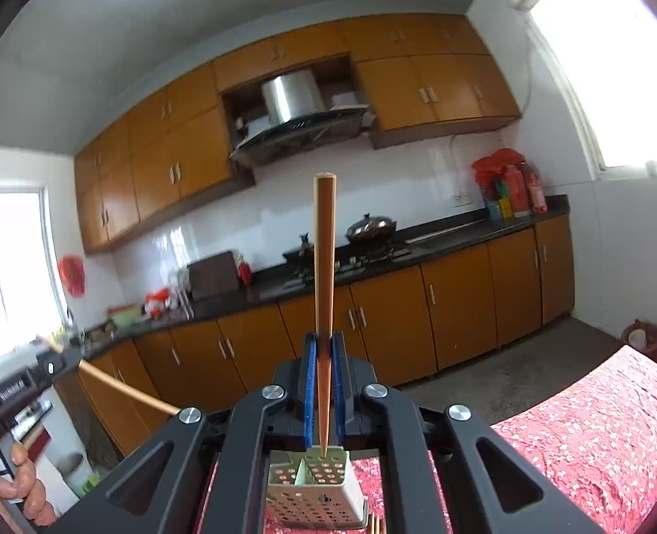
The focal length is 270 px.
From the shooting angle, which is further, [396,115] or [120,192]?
[120,192]

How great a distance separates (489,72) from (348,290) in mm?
1847

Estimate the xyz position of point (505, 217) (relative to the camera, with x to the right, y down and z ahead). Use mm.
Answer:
(1208, -341, 1528)

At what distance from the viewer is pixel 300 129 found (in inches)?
53.55

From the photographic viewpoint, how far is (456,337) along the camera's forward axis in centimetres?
135.6

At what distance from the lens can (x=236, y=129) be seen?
1625 mm

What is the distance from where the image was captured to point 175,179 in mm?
1484

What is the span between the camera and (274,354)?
1.398 m

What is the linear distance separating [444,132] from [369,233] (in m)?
0.966

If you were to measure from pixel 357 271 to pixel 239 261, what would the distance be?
3.072 ft

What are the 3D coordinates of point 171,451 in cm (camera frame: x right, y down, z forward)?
(-4.3, 5.0, 5.1)

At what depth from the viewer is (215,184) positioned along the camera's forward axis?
1491mm

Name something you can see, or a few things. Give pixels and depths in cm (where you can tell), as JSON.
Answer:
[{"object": "perforated utensil holder", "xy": [315, 496], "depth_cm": 21.6}, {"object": "red floral cloth", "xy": [594, 438]}]

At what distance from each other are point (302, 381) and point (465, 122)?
1.912 metres

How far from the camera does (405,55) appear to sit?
130.4 cm

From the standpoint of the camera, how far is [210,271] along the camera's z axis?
6.139ft

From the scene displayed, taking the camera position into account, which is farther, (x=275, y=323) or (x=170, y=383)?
(x=170, y=383)
